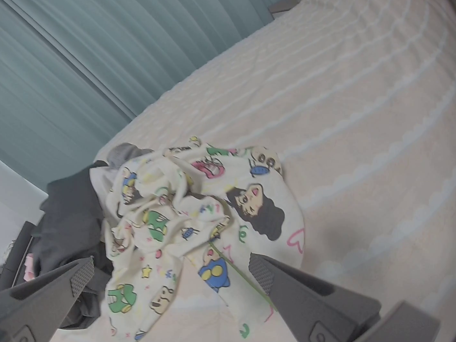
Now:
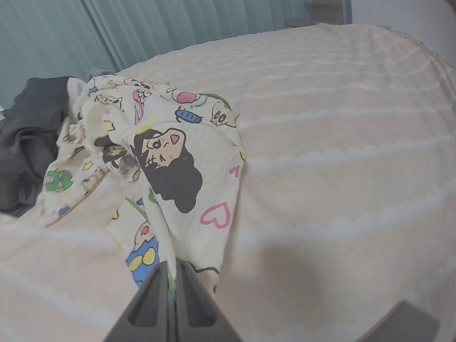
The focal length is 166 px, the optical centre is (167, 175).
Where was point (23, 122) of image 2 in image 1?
[61, 252]
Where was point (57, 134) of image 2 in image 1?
[103, 245]
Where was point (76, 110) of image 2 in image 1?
[112, 206]
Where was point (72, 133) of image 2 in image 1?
[119, 236]
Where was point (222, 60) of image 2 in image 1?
[240, 86]
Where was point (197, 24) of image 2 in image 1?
[188, 48]
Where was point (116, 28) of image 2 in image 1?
[113, 80]
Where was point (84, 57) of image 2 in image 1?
[93, 116]
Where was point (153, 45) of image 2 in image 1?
[154, 84]
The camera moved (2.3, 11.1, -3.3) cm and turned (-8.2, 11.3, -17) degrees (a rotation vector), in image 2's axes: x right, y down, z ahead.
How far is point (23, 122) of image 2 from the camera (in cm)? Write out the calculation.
Same point in image 1: (61, 252)
Lens distortion: too large to triangulate
Depth ~ 21.0 cm
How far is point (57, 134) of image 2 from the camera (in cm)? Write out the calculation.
Same point in image 1: (103, 245)
Lens distortion: too large to triangulate
Depth ~ 26.8 cm
